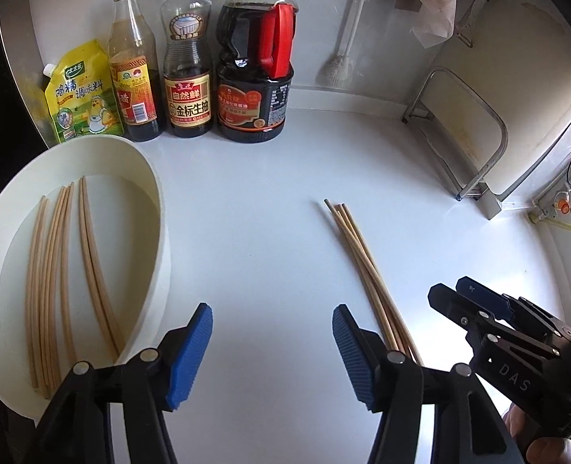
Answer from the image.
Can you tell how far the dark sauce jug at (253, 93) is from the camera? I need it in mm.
Estimated at 259 millimetres.
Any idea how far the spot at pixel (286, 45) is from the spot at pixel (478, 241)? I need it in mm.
My estimate is 404 millimetres.
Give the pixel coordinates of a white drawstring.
I don't see the white drawstring anywhere in the frame.
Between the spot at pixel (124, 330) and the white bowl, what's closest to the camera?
The spot at pixel (124, 330) is nearer.
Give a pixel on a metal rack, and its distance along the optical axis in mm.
(462, 137), 326 millimetres
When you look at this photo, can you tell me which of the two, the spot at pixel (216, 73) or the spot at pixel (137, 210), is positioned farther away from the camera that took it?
Probably the spot at pixel (216, 73).
